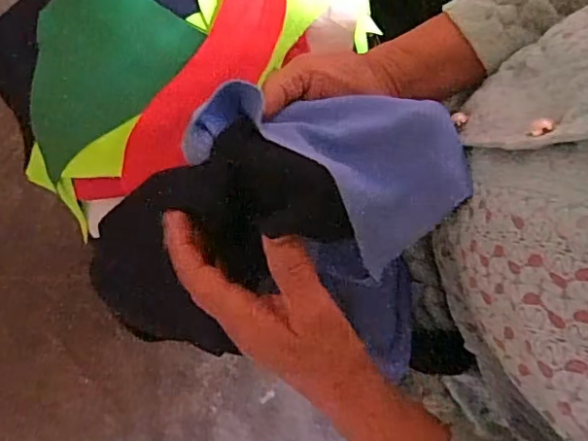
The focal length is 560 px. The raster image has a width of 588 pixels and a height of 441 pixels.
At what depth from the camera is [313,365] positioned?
1.050 feet

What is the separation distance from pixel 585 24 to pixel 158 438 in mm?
811

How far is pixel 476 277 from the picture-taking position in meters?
0.318

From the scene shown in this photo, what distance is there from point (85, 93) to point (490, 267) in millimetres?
366

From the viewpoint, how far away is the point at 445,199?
13.55 inches

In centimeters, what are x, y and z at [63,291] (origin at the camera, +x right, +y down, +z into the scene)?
(-35.5, 10.0, 90.7)

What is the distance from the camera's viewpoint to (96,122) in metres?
0.482

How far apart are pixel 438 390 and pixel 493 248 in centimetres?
20.0

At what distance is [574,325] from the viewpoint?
0.819 feet

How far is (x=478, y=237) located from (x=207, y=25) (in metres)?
0.296

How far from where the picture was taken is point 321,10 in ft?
1.544

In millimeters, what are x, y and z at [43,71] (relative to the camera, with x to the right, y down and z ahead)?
(-227, -138, 493)

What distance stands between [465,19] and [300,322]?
0.229 metres

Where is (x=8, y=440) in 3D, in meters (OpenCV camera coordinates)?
(-0.403, 0.298, 0.871)

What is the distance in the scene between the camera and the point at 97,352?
0.896 meters

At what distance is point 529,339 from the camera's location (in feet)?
0.886

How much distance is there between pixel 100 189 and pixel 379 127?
25.9 centimetres

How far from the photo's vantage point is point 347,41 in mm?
468
